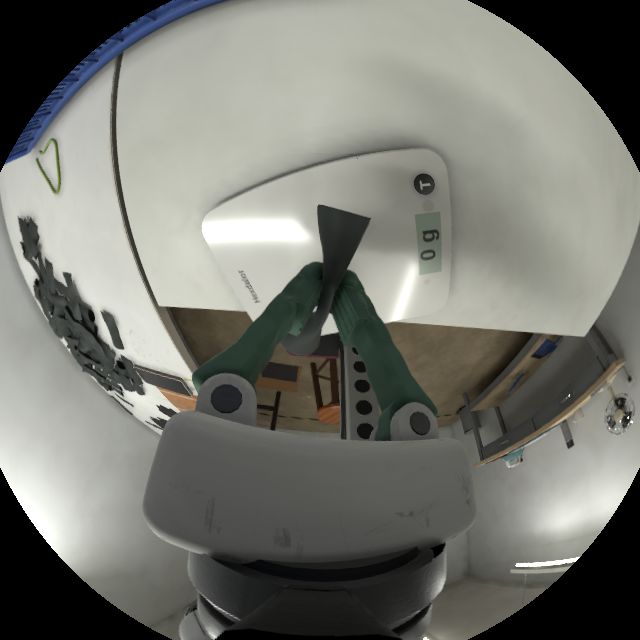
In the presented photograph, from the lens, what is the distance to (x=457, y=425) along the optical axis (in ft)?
8.108

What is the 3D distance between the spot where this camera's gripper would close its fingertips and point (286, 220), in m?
0.070

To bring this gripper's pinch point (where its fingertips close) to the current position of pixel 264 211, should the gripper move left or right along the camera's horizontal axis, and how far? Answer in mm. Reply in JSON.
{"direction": "left", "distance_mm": 50}

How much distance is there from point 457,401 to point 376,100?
2759 millimetres

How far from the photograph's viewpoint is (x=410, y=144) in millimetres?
120

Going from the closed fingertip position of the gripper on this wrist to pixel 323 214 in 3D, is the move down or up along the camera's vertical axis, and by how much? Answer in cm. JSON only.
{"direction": "up", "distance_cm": 2.7}

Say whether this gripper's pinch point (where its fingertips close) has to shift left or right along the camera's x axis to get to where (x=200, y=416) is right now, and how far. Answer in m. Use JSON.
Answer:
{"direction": "left", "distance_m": 0.032}

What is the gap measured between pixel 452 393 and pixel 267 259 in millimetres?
2408

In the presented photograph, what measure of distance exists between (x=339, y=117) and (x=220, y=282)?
204mm

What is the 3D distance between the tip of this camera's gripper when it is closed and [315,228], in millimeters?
59

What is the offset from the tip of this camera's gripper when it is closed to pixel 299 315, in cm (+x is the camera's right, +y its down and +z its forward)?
(-1.5, 2.1, -3.4)

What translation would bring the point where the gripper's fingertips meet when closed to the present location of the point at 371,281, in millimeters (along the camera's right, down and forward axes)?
(43, -13, 59)

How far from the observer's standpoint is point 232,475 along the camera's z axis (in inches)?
1.21

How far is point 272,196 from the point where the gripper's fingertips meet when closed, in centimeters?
8.6

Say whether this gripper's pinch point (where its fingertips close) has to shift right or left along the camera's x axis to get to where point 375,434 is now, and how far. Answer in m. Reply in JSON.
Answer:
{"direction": "right", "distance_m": 0.017}

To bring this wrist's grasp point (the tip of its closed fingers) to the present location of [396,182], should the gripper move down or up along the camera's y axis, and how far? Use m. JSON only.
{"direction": "up", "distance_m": 0.082}

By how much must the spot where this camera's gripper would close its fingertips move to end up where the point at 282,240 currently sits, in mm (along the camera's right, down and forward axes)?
(-37, -45, 36)

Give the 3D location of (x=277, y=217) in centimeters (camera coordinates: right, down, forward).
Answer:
(-3.4, -8.3, 15.6)

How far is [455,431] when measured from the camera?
8.132 ft

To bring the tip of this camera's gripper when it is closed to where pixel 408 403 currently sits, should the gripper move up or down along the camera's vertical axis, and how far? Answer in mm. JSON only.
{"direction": "down", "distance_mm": 53}
